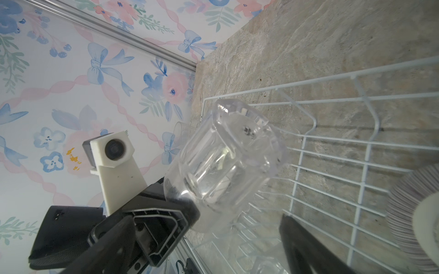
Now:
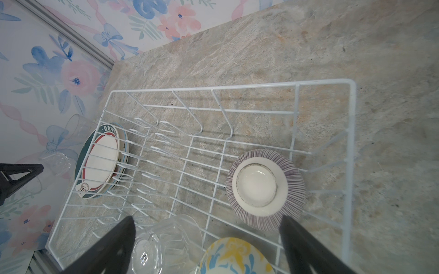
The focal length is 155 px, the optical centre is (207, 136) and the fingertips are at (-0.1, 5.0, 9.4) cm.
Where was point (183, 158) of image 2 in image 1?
[295, 165]
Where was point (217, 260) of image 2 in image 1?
out of view
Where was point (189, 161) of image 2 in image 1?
[303, 169]
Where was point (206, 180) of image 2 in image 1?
[336, 196]
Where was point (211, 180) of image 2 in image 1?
[342, 196]
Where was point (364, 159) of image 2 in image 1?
out of view
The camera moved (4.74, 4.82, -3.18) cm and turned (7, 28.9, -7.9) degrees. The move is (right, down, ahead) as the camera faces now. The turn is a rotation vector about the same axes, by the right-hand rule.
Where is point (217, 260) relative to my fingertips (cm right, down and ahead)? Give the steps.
Same point in image 1: out of view, so can't triangulate
Estimated depth ≈ 20.4 cm
Right of the camera ≈ 1.4 cm
Down from the camera ≈ 15.3 cm
Offset = (right, down, depth) − fingertips = (1.4, 15.3, 20.4) − (-0.1, 5.0, 9.4) = (1.5, 10.3, 11.0) cm
Is that point where the fingertips would close? no
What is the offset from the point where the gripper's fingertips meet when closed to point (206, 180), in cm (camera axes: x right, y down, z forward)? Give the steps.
Same point in image 1: (336, 196)
Lens distortion: small
With the camera's turn undone = (336, 196) rotated by (-7, -28.9, 7.9) degrees = (232, 213)
Shift in y = 213 − 180 = 33 px
Pixels from centre = 213 − 136 = 77 px
Depth = (focal length × move down − pixels from centre × move ahead) ÷ shift = (155 × 4.82 − 77 × (-3.18)) ÷ 33 = (747.1 − (-244.86)) ÷ 33 = 991.96 ÷ 33 = 30.1 cm
Right of the camera ≈ -0.2 cm
Down from the camera ≈ 8.0 cm
Offset = (right, down, depth) − fingertips = (-0.2, 8.0, 30.1) − (-0.1, 5.0, 9.4) = (-0.1, 3.0, 20.7) cm
Is that point where the fingertips would close? no
